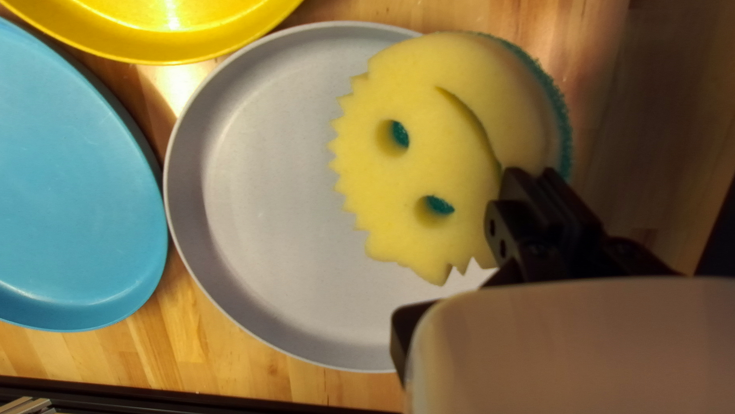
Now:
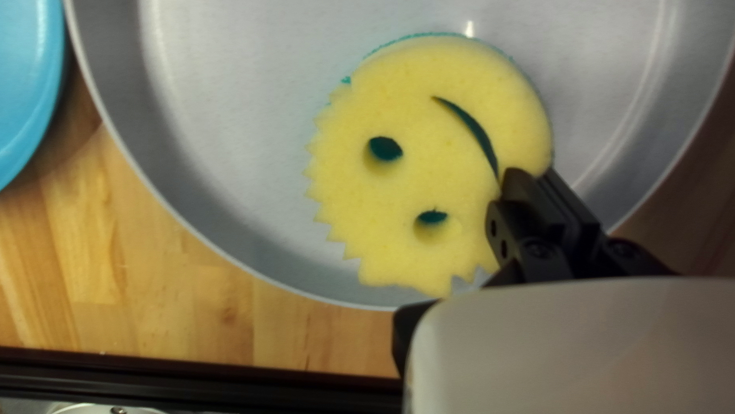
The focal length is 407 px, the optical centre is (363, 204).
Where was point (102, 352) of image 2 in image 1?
[197, 392]
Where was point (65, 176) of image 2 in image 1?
[170, 291]
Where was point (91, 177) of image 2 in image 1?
[184, 291]
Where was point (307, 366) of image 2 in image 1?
[328, 402]
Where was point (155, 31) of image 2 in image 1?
[213, 218]
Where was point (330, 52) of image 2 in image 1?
[312, 221]
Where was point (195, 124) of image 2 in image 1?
[239, 262]
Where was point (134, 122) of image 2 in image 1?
[205, 268]
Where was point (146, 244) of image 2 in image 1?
[218, 328]
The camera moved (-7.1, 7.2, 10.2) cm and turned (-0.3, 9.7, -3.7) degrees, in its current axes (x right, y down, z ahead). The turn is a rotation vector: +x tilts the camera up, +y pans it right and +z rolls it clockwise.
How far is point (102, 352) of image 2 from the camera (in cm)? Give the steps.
In image 1: (197, 392)
Lens distortion: small
Corrected for the turn = (197, 392) rotated by (0.3, -9.7, 3.7) degrees = (97, 392)
Parallax in y = 392 - 352 = 40 px
Pixels from centre = 392 - 204 = 188 px
Depth = (focal length · move down - pixels from centre · move ahead) / parallax = (407 · 7.2 - 188 · 10.2) / 40 = (2930.4 - 1917.6) / 40 = 1012.8 / 40 = 25.3 cm
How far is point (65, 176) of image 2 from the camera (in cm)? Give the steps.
In image 1: (170, 291)
Lens distortion: small
Corrected for the turn = (170, 291) rotated by (0.3, -9.7, 3.7) degrees = (72, 281)
Parallax in y = 281 - 176 = 105 px
Pixels from centre = 281 - 204 = 77 px
Depth = (focal length · move down - pixels from centre · move ahead) / parallax = (407 · 7.2 - 77 · 10.2) / 105 = (2930.4 - 785.4) / 105 = 2145 / 105 = 20.4 cm
